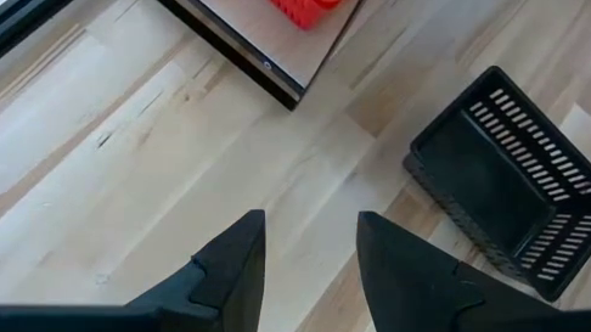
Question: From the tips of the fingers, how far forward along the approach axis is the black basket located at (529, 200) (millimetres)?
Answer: I'd say 236 mm.

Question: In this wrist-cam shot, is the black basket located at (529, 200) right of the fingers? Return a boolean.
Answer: True

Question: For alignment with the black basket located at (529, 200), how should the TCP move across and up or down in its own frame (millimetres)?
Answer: Move the gripper 220 mm to the right and 103 mm down.

